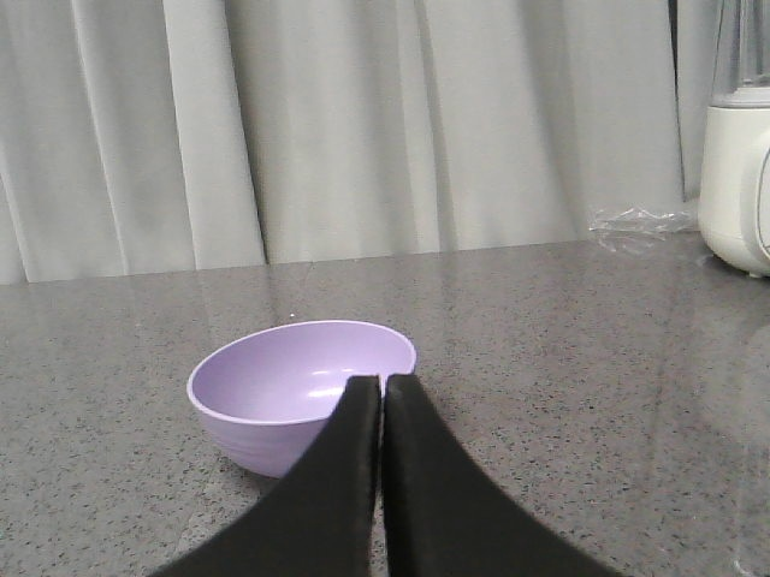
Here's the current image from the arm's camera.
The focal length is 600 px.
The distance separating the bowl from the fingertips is 28.6 centimeters.
